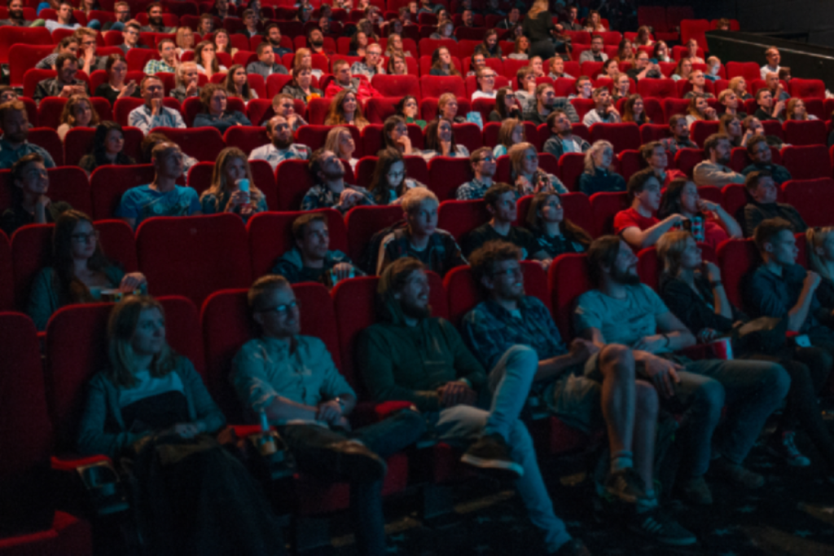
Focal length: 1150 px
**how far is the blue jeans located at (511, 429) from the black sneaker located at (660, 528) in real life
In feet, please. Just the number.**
2.4

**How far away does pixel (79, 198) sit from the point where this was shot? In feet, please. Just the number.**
21.0

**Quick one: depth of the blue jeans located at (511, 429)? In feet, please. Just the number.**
15.7

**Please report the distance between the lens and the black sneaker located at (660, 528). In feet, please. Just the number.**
15.7

